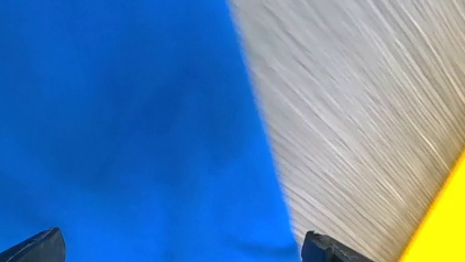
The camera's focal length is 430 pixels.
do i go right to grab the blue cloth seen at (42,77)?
No
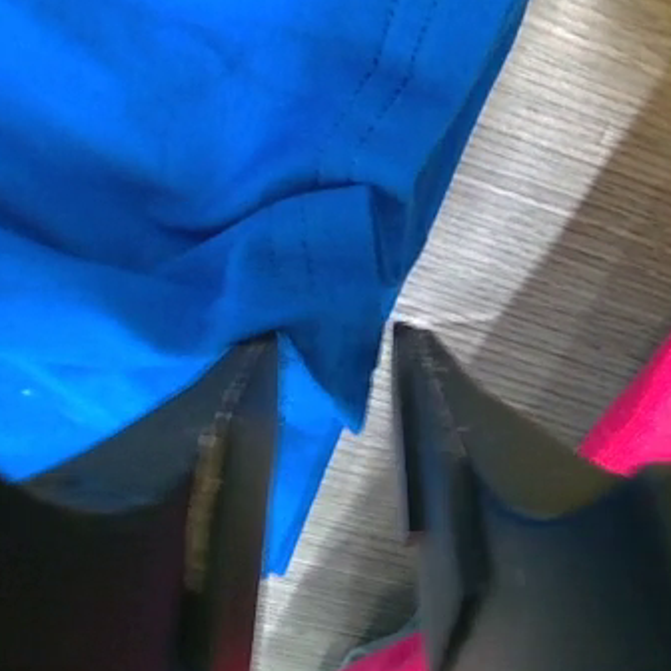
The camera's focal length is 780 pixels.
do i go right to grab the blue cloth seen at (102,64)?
No
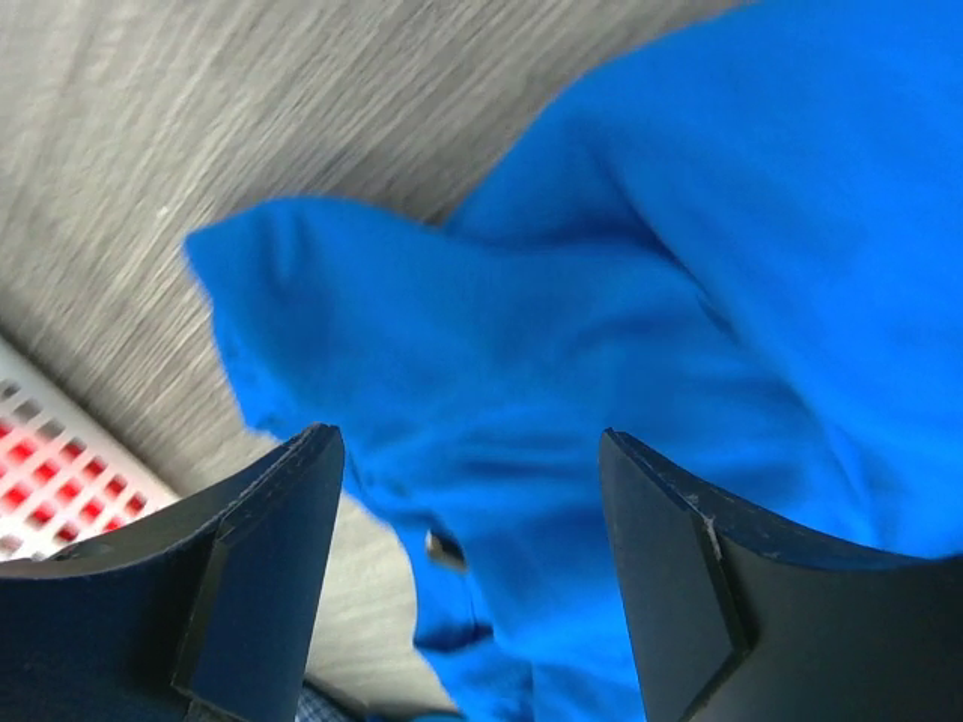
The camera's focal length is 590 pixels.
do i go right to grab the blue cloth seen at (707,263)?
Yes
